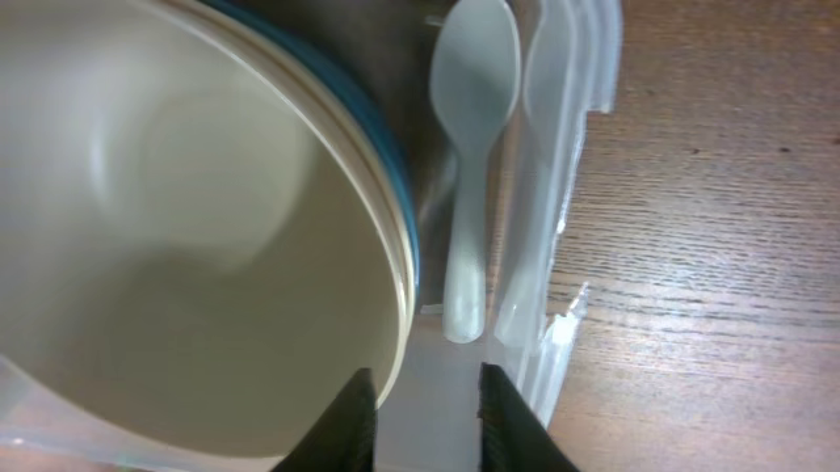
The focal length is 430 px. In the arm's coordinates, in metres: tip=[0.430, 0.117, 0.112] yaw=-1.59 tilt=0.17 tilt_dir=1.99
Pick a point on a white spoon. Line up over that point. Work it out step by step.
White spoon: pixel (477, 63)
Going straight down, the gripper lands at: (457, 188)
Gap right in the image ≈ 0.006 m
Gap up in the image ≈ 0.054 m
Image right, in the arm's axes = (cos(yaw), sin(yaw)) = (cos(-1.59), sin(-1.59)) = (-0.019, -1.000)
Image up, in the arm's axes = (-sin(yaw), cos(yaw)) = (1.000, -0.019)
Move = gap right × image right + gap up × image up = 0.006 × (-0.019, -1.000) + 0.054 × (1.000, -0.019) = (0.054, -0.007) m
New position = tip + move = (0.430, 0.117) + (0.054, -0.007) = (0.484, 0.110) m
Distance to move = √(0.054² + (-0.007)²) = 0.054 m
Already lined up (within 0.02 m)? 0.054 ≥ 0.02, so no
